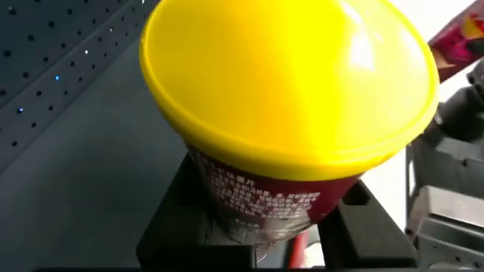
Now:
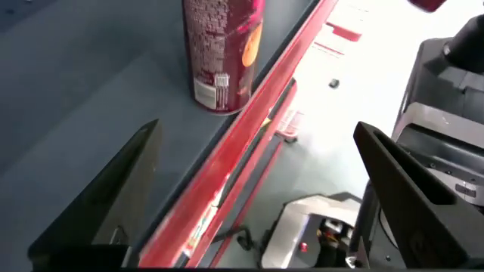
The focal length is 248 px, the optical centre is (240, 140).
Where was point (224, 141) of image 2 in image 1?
out of view
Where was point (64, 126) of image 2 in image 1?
out of view
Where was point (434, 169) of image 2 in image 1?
[466, 264]
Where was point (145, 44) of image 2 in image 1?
[142, 220]
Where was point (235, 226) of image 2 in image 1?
out of view
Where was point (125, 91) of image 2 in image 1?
out of view
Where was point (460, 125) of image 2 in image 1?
[476, 208]
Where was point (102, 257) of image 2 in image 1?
on the gripper
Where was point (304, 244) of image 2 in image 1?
out of view
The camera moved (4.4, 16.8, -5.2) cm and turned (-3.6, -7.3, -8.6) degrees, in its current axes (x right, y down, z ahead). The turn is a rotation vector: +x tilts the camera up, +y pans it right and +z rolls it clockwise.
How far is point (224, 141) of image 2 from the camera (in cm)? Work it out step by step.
Match in image 1: out of view, so can't triangulate
Depth ≈ 25.0 cm
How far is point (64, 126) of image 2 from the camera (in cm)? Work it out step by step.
Match in image 1: out of view, so can't triangulate
Depth ≈ 24.5 cm
